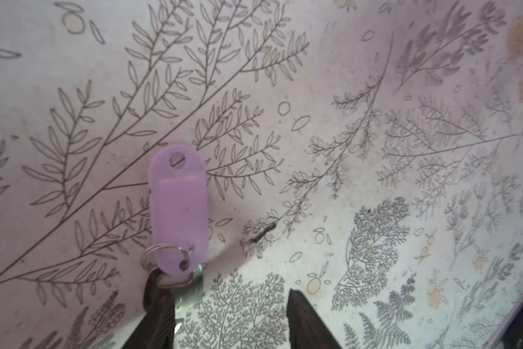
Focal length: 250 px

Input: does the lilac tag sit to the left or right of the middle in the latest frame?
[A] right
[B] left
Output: B
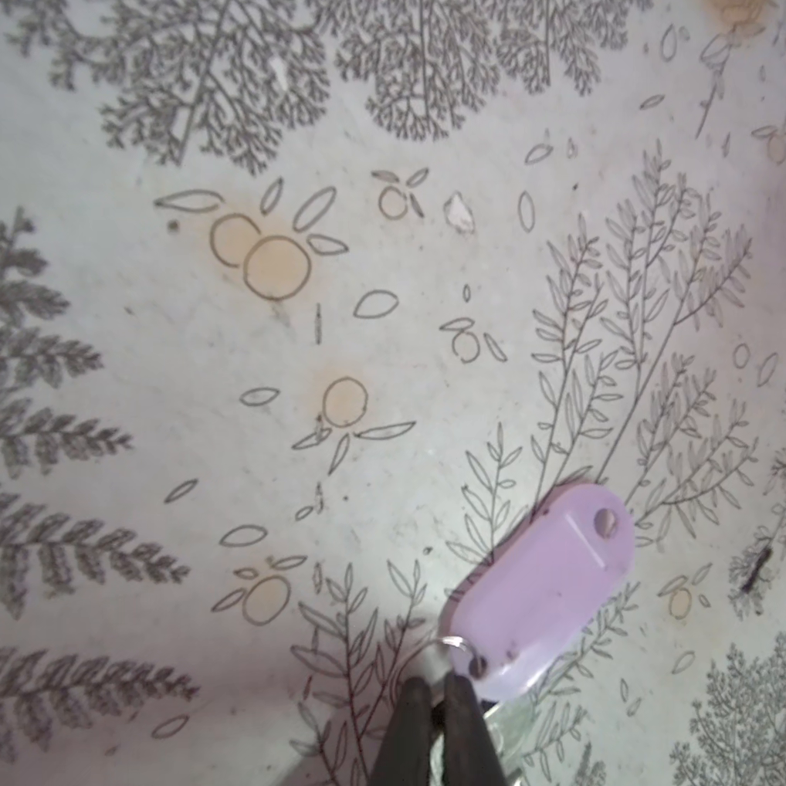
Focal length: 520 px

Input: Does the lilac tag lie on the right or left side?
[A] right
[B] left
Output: A
